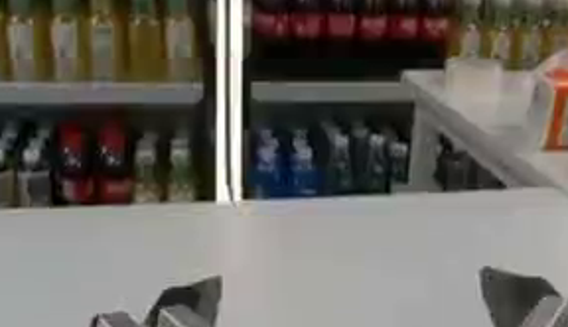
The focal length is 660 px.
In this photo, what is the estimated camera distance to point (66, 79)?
1.301 m

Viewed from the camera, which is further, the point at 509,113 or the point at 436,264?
the point at 509,113

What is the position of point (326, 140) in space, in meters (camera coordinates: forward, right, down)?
(1.445, 0.096, -0.050)

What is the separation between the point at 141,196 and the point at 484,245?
95.0 cm

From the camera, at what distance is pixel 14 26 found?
1.261 m

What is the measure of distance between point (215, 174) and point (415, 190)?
1.288ft

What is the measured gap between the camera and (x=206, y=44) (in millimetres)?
1286

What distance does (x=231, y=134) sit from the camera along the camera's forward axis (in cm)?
125.6

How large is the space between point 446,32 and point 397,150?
27.9 centimetres

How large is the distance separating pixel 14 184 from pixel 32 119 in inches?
9.67

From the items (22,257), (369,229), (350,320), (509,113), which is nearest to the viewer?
(350,320)

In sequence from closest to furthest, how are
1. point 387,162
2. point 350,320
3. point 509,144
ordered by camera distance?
point 350,320
point 509,144
point 387,162

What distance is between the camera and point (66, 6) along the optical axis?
126.8cm

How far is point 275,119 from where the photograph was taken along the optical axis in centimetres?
157.3

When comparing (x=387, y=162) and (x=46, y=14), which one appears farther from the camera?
(x=387, y=162)

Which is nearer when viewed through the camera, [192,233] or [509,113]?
[192,233]

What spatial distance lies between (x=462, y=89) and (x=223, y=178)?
0.488 meters

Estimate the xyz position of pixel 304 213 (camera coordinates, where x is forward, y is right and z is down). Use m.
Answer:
(0.603, 0.020, 0.046)

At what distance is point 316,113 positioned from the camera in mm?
1574

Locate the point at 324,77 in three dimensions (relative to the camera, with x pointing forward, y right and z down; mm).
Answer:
(1376, 87, -181)

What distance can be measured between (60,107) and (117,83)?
0.295 metres

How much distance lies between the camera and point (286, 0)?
1.339 m

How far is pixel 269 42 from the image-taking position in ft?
4.403
